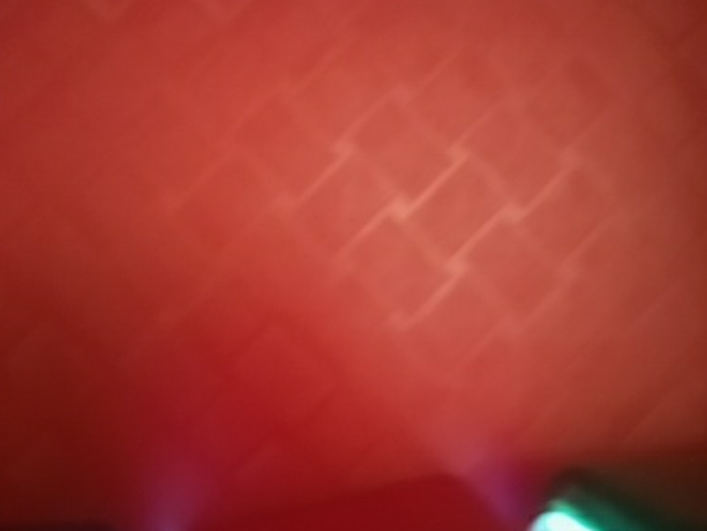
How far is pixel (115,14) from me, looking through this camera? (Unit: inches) 2.6
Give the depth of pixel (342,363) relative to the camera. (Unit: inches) 2.7
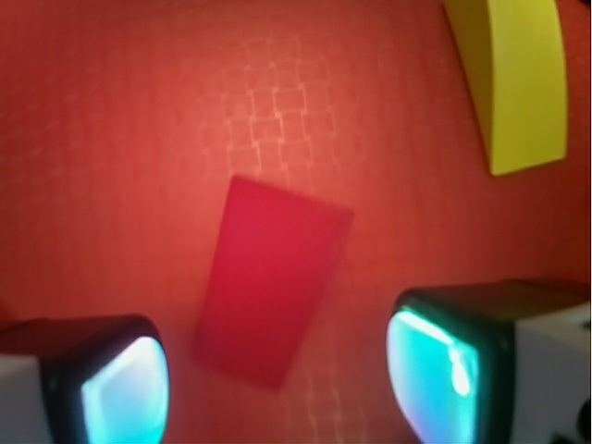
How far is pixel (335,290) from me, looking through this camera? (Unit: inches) 3.8
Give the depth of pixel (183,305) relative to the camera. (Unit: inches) 3.9
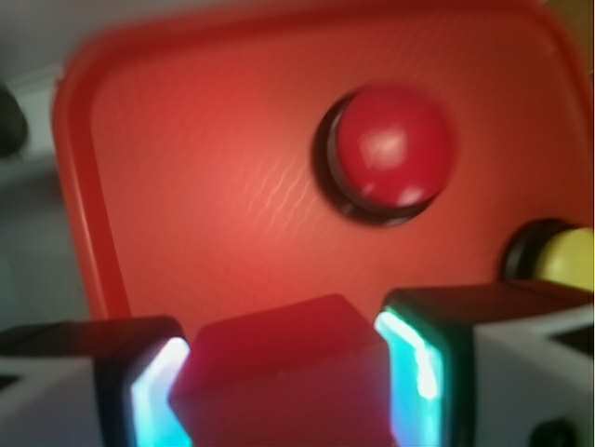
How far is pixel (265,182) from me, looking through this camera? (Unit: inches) 7.4
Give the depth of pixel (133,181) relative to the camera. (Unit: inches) 7.1
